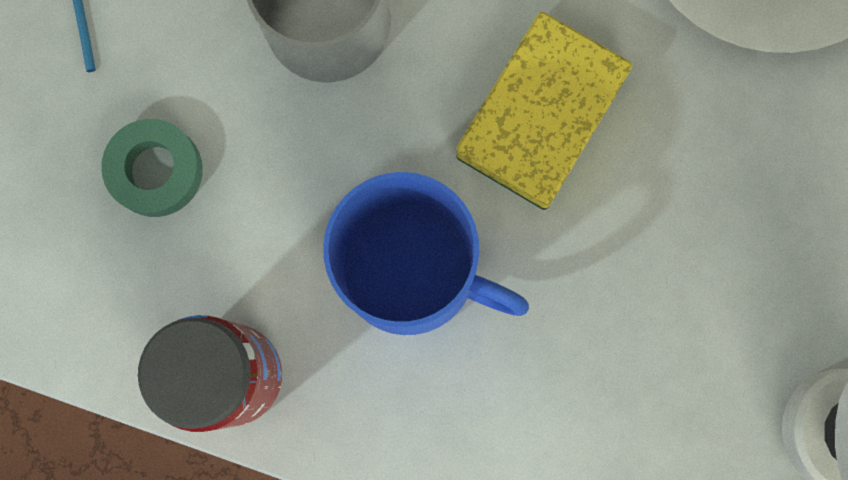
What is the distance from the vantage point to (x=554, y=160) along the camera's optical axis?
73.3cm

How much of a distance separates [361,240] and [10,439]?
85.1cm

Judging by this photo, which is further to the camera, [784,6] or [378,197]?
[784,6]

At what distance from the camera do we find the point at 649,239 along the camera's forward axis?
0.753 m

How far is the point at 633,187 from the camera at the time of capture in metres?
0.758

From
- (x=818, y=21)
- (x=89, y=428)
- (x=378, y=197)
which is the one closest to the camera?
(x=378, y=197)

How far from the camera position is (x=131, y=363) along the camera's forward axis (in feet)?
2.460

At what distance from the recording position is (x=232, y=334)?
2.065ft

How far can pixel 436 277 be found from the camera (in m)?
0.749

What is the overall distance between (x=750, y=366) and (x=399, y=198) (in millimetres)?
248

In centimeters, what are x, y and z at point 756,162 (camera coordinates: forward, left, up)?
(75.8, -21.7, 5.1)

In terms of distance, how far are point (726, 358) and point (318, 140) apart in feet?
0.983

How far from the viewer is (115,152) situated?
748 millimetres

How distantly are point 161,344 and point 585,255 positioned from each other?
0.280m

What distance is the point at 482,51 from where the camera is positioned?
0.771 m

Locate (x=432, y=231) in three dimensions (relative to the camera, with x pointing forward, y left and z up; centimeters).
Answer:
(75.3, -0.6, 0.6)

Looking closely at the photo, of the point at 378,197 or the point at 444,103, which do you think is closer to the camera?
the point at 378,197

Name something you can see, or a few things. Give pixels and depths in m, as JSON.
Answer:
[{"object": "sponge", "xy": [543, 110], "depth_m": 0.737}]
